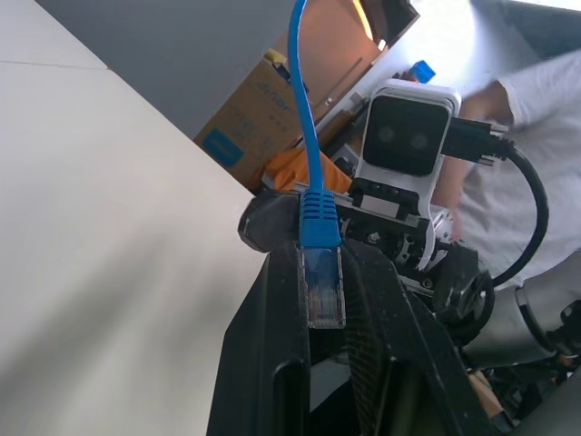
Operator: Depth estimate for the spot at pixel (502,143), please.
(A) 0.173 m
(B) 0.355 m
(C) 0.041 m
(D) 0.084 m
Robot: (A)
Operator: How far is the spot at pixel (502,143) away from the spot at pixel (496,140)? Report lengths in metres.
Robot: 0.003 m
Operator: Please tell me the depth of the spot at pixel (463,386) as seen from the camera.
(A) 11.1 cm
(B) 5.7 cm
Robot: (B)
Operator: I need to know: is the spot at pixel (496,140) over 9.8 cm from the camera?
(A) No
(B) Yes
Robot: (B)
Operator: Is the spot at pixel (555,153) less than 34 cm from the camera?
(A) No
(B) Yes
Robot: (A)
